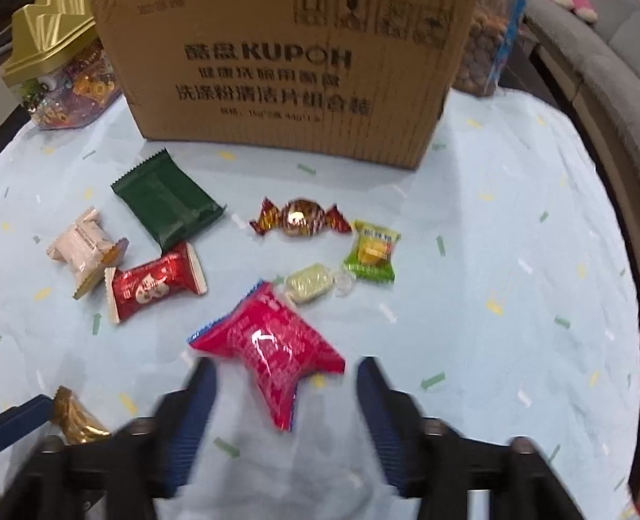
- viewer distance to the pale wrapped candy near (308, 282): 0.185 m
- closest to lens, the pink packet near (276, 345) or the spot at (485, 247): The pink packet near (276, 345)
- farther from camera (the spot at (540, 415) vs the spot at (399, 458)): The spot at (540, 415)
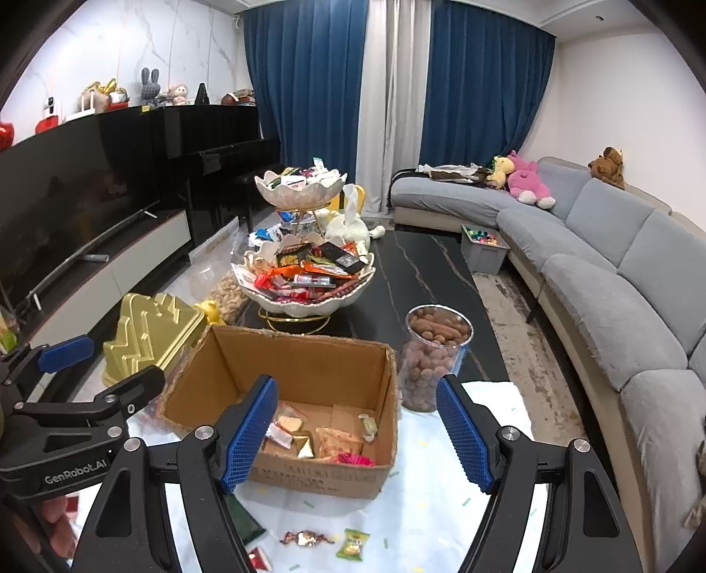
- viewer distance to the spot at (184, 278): 1.466 m
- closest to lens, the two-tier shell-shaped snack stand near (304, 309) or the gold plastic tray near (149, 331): The gold plastic tray
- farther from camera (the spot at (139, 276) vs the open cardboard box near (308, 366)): The spot at (139, 276)
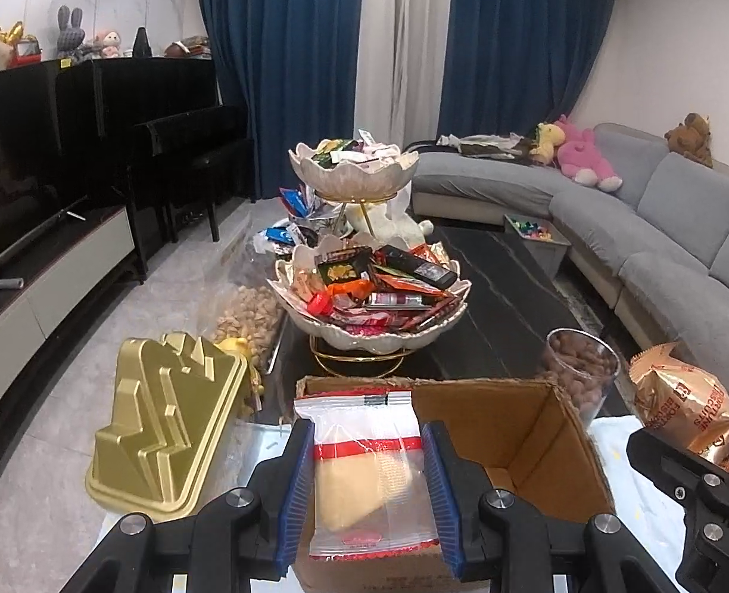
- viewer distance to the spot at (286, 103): 2.198 m
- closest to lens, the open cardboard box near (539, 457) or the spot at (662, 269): The open cardboard box near (539, 457)
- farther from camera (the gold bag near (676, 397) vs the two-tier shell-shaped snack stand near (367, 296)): The two-tier shell-shaped snack stand
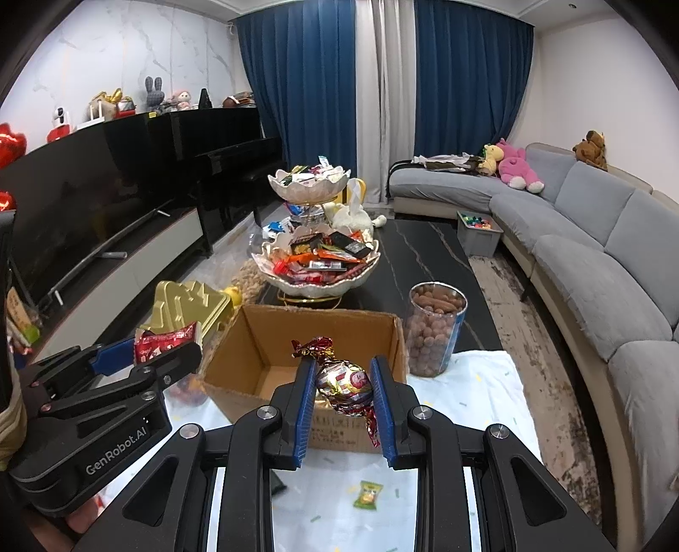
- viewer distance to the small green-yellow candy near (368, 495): 0.270 m
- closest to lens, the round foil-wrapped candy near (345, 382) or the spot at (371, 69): The round foil-wrapped candy near (345, 382)
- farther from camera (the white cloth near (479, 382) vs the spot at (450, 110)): The spot at (450, 110)
